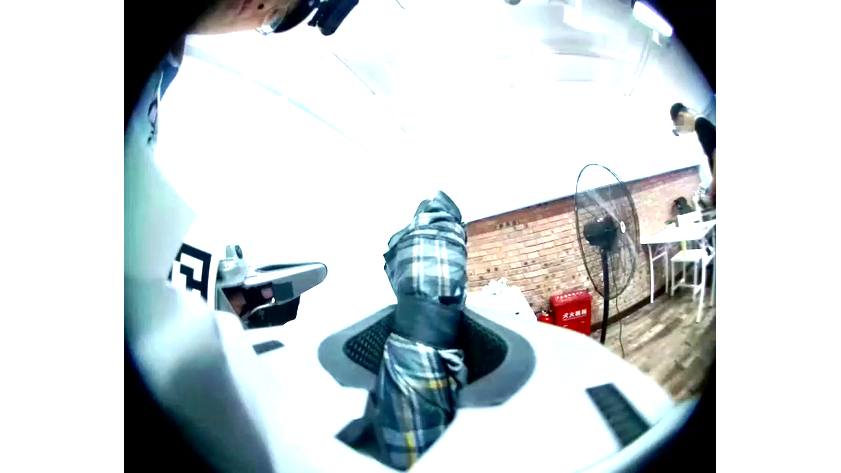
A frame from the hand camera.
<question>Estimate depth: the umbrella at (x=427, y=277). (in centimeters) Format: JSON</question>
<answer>{"result_cm": 9.1}</answer>
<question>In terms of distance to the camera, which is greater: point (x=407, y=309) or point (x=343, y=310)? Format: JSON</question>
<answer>{"result": "point (x=343, y=310)"}</answer>
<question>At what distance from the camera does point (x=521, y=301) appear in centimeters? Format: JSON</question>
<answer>{"result_cm": 71.1}</answer>
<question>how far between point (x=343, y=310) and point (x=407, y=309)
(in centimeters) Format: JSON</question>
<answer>{"result_cm": 78.8}</answer>
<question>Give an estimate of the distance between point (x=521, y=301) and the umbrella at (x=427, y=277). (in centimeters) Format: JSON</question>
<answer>{"result_cm": 95.0}</answer>
